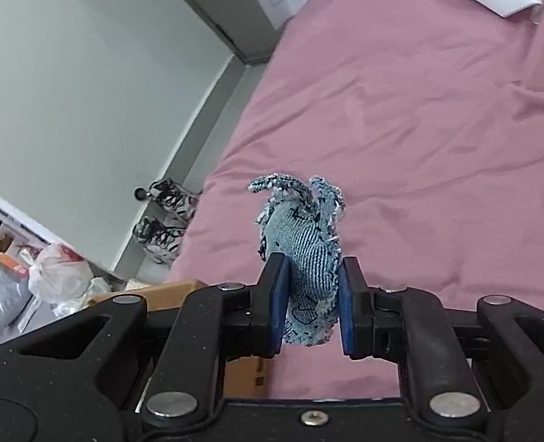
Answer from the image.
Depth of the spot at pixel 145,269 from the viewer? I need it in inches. Approximately 57.9in.
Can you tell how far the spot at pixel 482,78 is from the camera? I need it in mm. 377mm.
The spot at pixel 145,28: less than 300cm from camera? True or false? true
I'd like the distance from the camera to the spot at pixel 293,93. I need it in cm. 56.4cm from the camera.
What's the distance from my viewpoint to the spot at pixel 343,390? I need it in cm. About 32.9cm from the camera.
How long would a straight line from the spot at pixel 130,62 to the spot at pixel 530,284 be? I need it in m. Around 1.448m, point to point.
